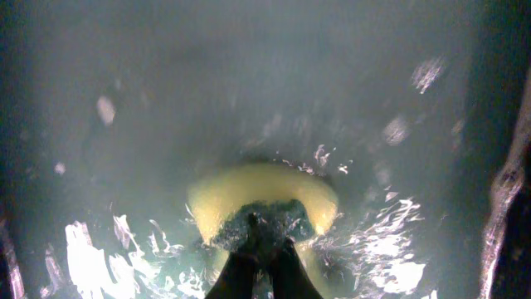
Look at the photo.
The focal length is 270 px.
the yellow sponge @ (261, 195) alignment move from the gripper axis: 0.001 meters to the left / 0.020 meters up
